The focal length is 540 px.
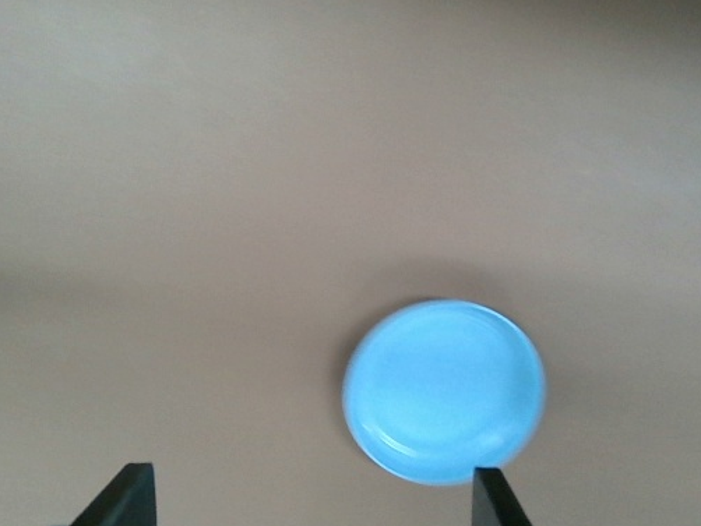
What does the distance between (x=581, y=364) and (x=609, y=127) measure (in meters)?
0.241

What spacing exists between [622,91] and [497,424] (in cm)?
35.1

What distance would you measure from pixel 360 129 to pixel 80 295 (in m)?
0.316

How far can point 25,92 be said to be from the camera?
0.491 metres

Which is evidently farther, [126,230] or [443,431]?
[443,431]

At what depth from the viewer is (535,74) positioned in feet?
1.662

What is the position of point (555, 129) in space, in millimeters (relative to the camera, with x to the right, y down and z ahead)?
(195, -128, 517)

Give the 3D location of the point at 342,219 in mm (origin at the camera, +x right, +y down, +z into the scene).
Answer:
(-8, -41, 524)

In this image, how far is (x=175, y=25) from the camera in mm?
487

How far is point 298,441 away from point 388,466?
0.098 meters

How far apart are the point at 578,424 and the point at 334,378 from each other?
27.0 cm

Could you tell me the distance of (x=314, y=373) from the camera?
0.550 m

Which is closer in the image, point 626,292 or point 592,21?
point 592,21

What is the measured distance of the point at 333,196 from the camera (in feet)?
1.705

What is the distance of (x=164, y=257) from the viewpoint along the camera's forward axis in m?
0.523

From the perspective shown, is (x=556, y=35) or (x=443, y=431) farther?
(x=443, y=431)

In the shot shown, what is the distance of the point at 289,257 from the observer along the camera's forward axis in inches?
20.81

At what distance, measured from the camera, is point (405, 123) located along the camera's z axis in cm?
51.0

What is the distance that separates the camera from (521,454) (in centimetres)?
57.5

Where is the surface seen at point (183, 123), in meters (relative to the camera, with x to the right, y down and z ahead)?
(-0.154, -0.128, 0.502)

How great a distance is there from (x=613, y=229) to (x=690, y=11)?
20.9cm
